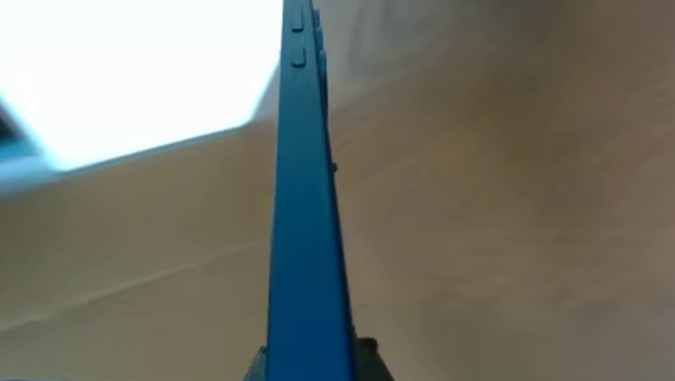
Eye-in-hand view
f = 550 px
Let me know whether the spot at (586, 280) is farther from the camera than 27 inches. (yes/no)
no
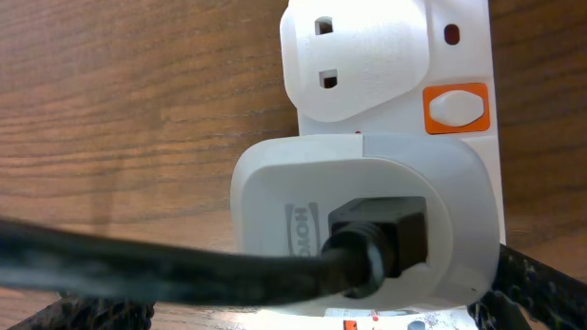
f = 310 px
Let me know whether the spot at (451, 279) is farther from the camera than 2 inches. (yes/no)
yes
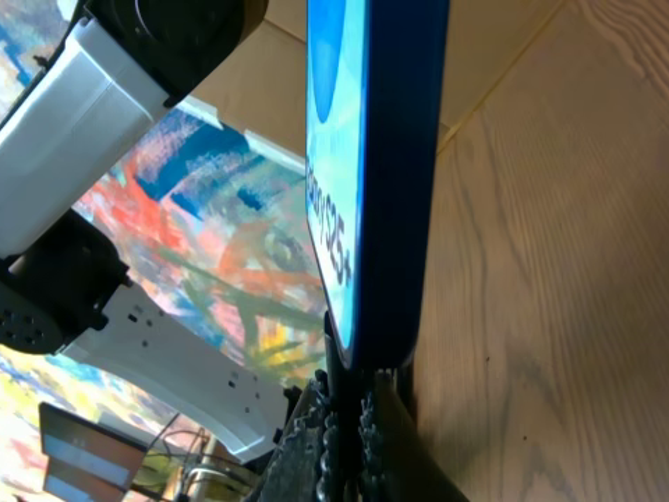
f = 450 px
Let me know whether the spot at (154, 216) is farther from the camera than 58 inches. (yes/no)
no
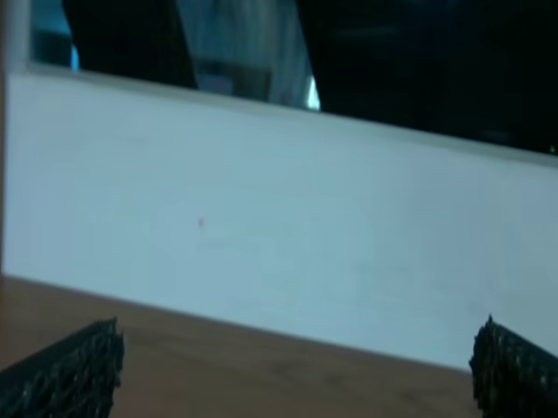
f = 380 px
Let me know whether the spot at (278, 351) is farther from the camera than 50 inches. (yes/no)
no
